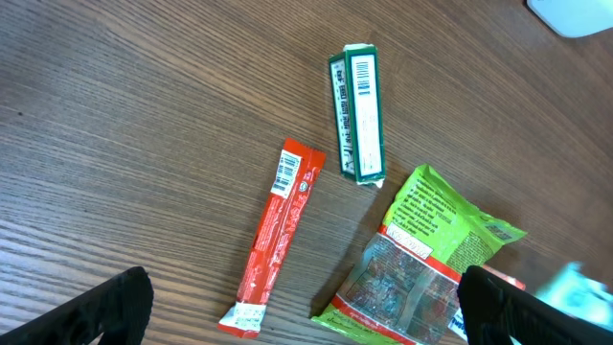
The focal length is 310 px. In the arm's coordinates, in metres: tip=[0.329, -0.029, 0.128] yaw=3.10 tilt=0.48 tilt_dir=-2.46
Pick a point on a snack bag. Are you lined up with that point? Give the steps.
Snack bag: at (301, 162)
Going straight down, the gripper lands at: (235, 192)
Error right in the image ≈ 0.049 m
Error up in the image ≈ 0.021 m
Image right, in the arm's axes = (cos(yaw), sin(yaw)) = (cos(3.10), sin(3.10)) = (-0.999, 0.042)
Image up, in the arm's axes = (-sin(yaw), cos(yaw)) = (-0.042, -0.999)
Move = error right × image right + error up × image up = 0.049 × (-0.999, 0.042) + 0.021 × (-0.042, -0.999) = (-0.050, -0.019) m
New position = tip + move = (0.329, -0.029) + (-0.050, -0.019) = (0.279, -0.048) m
Length of the move = √((-0.050)² + (-0.019)²) = 0.053 m
Lined up (within 0.02 m)? 0.053 ≥ 0.02, so no
